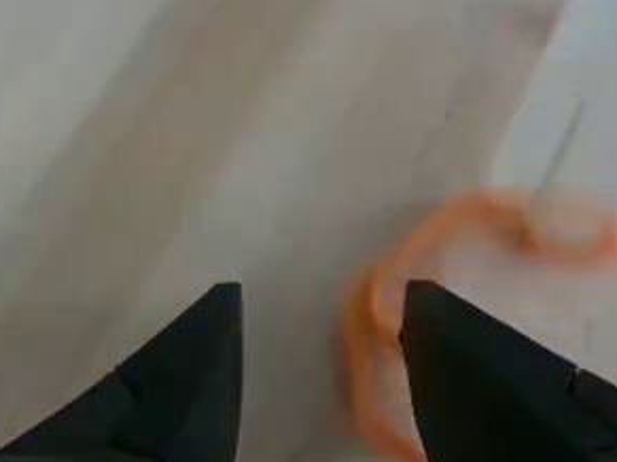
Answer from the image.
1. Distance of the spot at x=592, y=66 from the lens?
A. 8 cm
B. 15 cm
B. 15 cm
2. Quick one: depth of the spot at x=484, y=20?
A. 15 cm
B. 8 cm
A. 15 cm
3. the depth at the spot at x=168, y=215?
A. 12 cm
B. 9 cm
A. 12 cm
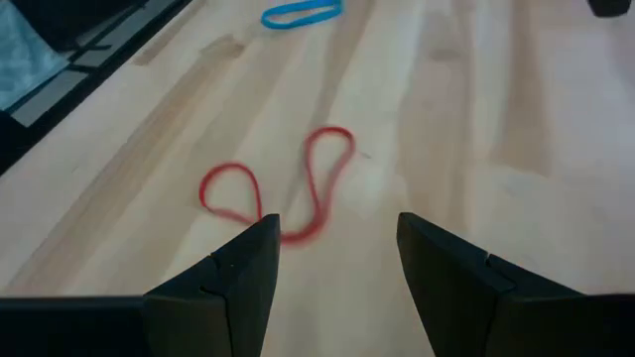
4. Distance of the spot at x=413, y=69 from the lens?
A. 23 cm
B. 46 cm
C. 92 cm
A. 23 cm
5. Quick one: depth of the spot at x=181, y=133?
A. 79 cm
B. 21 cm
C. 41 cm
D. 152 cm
B. 21 cm
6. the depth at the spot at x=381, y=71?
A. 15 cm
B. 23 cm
B. 23 cm
